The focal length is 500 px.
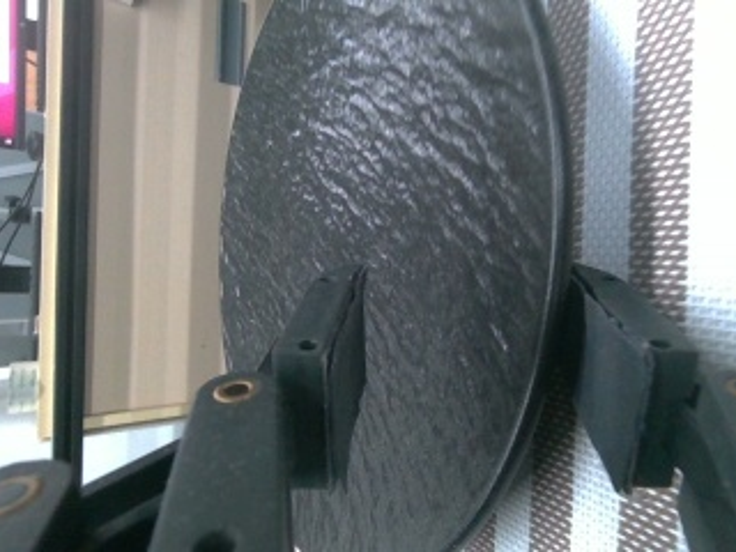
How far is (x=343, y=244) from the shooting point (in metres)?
0.176

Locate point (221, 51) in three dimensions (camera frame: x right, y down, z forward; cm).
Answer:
(-35.2, -54.5, 124.3)

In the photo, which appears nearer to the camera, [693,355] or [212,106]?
[693,355]

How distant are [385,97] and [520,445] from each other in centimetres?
10.9

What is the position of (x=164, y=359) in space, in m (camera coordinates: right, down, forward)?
(-0.466, 0.194, 1.195)

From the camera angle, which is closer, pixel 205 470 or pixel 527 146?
pixel 205 470

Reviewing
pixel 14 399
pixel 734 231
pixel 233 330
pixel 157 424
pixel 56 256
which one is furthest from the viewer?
pixel 157 424

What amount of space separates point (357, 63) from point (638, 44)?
0.309ft

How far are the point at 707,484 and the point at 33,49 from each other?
1.660 meters

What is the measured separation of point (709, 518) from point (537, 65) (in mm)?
75

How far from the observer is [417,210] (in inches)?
5.49

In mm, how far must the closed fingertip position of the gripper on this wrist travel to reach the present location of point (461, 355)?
13

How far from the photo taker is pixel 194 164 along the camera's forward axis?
1.224m

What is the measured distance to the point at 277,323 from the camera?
214mm

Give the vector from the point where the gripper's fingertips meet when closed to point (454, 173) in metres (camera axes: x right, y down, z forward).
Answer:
(0.002, -0.033, 0.012)

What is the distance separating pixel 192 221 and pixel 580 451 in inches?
48.28

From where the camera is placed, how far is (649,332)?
6.5cm

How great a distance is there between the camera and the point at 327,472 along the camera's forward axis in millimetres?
77

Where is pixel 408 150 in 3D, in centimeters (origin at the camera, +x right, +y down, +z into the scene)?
(1.2, -3.6, 14.3)

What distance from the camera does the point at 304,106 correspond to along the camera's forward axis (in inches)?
7.72

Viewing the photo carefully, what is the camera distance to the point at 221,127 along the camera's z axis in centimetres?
125.6

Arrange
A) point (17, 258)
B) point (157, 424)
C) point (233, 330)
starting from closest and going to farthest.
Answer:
point (233, 330)
point (157, 424)
point (17, 258)

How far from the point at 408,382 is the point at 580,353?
2.57 inches

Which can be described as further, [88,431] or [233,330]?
[88,431]

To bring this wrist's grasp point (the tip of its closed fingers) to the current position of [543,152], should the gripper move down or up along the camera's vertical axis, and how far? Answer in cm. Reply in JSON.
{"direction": "up", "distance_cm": 2.9}

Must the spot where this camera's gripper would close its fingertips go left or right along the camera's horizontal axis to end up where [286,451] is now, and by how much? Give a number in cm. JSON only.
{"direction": "left", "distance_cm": 3.0}

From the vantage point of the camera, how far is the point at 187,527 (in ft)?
0.162
